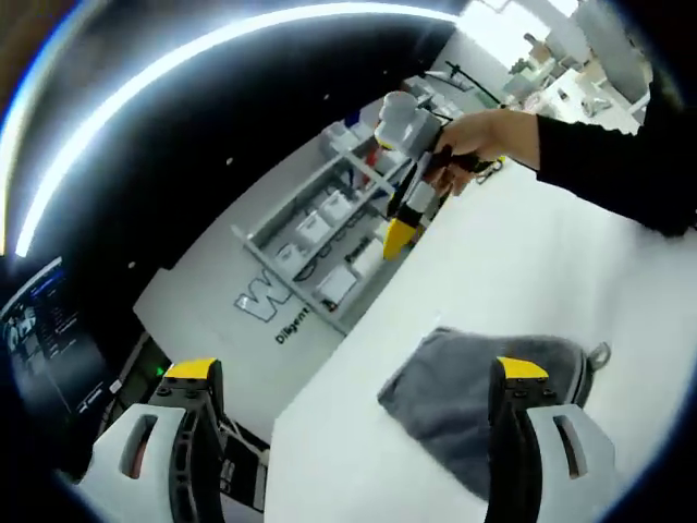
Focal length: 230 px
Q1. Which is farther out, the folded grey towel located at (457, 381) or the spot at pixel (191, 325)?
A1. the spot at pixel (191, 325)

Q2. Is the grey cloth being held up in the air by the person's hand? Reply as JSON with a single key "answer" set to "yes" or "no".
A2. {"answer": "no"}

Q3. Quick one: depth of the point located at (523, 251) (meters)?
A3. 0.38m

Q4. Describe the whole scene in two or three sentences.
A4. A tilted wide-angle view shows a white tabletop with a grey cloth lying on it, and two yellow-tipped gripper fingers at the bottom edge. A person's arm reaches in from the right holding a device with a yellow tip. Behind the table are shelves with white bins, a wall with lettering, a screen on the left and a bright curved light on a dark ceiling.

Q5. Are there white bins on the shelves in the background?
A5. Yes, there are.

